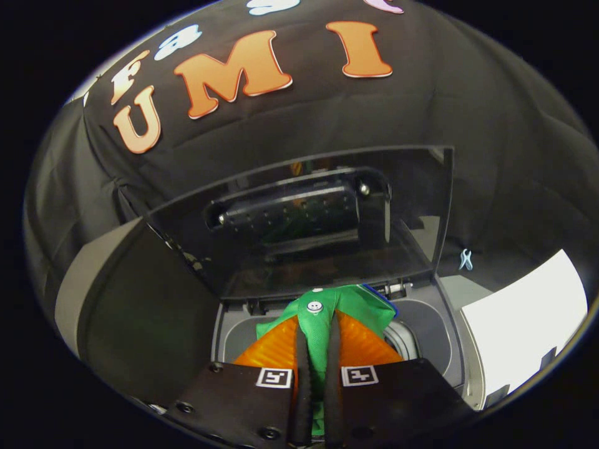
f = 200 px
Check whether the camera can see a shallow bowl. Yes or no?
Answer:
no
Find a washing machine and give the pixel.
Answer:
(x=432, y=330)
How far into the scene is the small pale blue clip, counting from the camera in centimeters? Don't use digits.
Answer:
eighty centimetres
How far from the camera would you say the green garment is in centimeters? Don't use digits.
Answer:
twelve centimetres
